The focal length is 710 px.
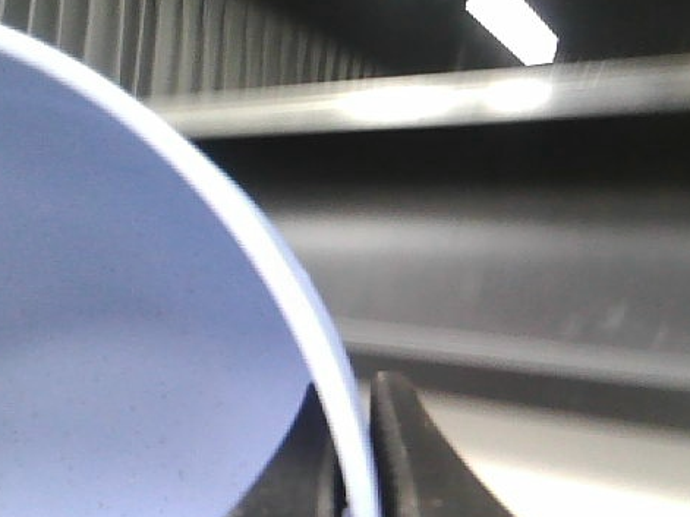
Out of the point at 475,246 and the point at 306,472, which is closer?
the point at 306,472

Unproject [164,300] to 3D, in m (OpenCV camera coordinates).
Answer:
(-0.037, 0.009, 0.149)

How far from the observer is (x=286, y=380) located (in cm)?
14.2

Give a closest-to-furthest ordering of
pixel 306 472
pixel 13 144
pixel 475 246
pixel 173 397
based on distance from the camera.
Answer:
pixel 306 472, pixel 13 144, pixel 173 397, pixel 475 246

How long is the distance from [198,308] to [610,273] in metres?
0.215

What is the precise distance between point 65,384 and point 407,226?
0.736ft

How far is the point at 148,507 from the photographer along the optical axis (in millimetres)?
151

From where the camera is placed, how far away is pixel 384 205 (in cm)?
36.7

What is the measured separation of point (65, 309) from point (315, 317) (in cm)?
8.5

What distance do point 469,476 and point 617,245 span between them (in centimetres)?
25.1

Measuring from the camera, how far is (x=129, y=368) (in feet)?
0.505

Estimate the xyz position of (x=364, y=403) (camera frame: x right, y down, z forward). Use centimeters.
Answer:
(0.3, 2.4, 11.8)

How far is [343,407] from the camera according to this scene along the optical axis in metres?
0.089

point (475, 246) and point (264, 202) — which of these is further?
point (264, 202)

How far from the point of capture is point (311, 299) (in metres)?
0.097

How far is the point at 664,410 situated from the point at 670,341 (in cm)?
3.7

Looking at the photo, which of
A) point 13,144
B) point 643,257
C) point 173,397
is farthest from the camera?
point 643,257

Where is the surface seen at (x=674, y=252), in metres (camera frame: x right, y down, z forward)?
(0.138, -0.003, 0.299)

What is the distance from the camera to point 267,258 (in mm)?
90

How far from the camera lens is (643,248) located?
12.01 inches

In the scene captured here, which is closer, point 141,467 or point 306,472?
point 306,472

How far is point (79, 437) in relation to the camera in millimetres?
155
